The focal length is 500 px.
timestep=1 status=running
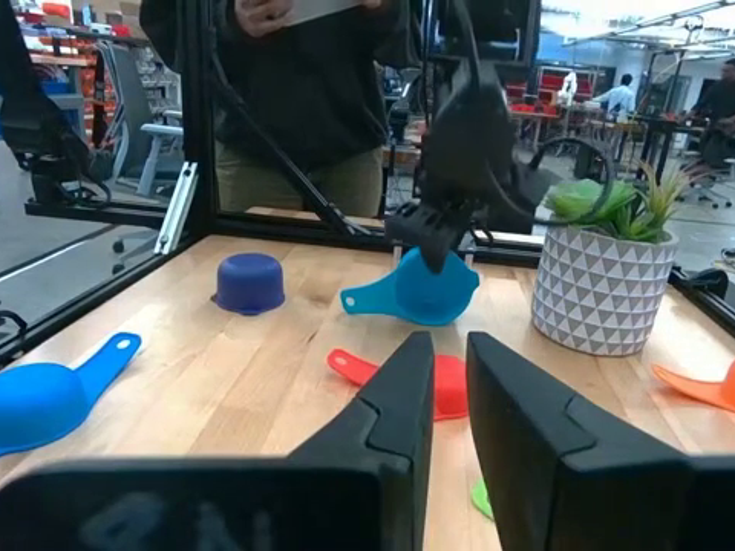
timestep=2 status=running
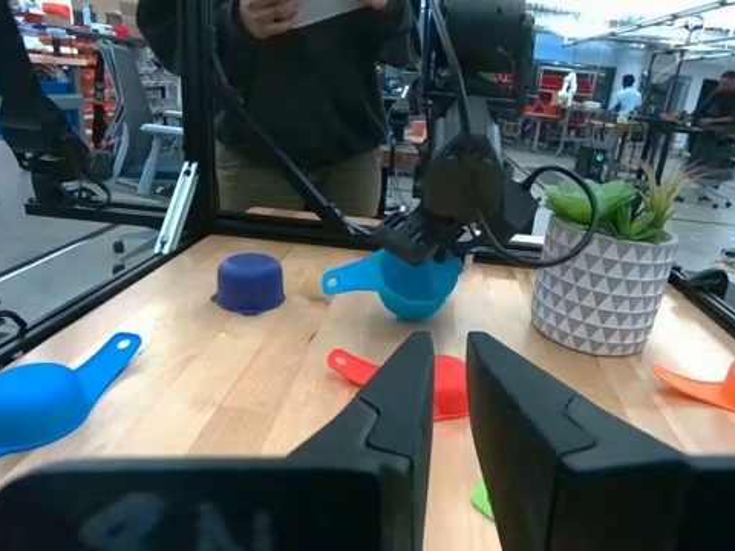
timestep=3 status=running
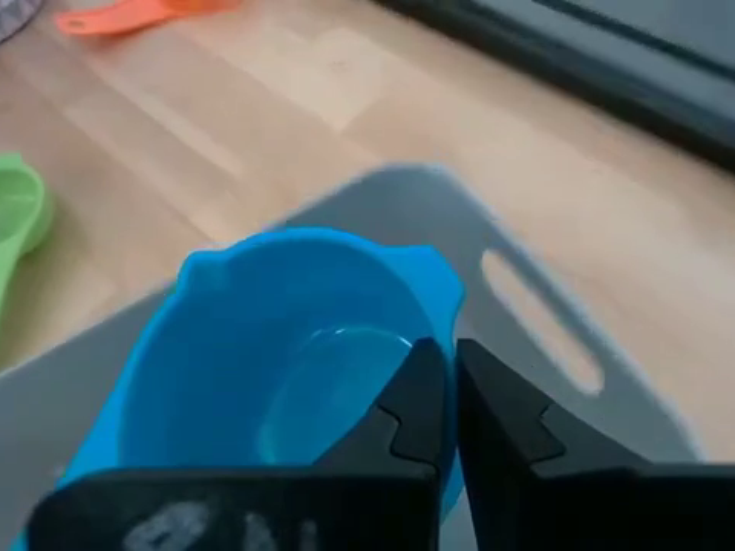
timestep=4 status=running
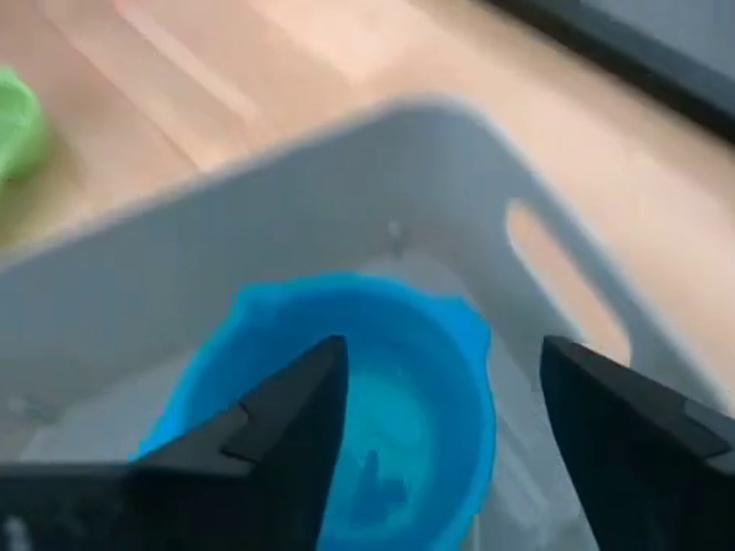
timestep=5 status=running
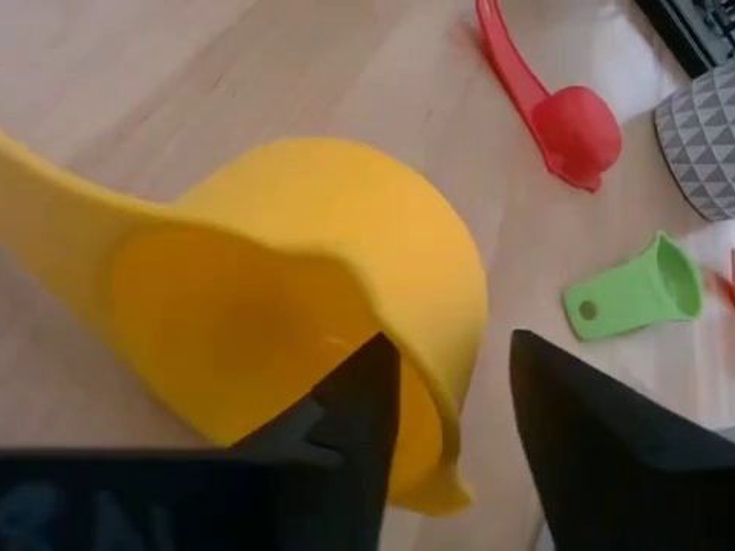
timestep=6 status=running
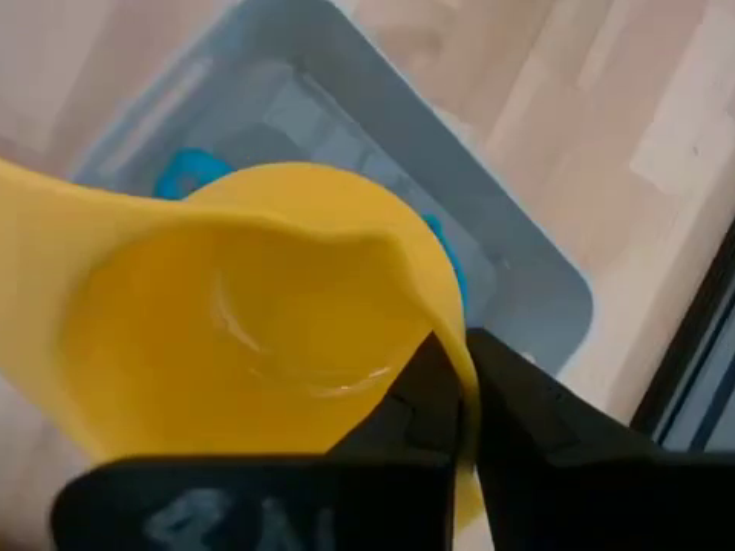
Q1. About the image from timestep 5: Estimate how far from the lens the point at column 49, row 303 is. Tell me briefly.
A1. It's about 4.7 in away.

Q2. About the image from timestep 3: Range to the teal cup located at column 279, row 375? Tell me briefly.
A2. 5.6 in or so.

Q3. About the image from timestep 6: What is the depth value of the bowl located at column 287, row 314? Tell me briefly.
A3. The camera is 5.0 in from the bowl located at column 287, row 314.

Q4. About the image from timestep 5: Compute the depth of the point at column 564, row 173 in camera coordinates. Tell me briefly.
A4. Depth: 11.4 in.

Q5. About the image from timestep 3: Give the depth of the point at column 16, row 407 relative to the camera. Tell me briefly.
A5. Its depth is about 6.3 in.

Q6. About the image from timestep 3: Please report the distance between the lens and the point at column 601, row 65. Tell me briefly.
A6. 10.4 in or so.

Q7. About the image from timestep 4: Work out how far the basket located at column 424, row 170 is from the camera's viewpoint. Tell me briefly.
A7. The basket located at column 424, row 170 sits about 6.8 in away.

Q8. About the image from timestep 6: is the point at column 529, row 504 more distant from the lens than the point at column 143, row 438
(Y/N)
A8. N

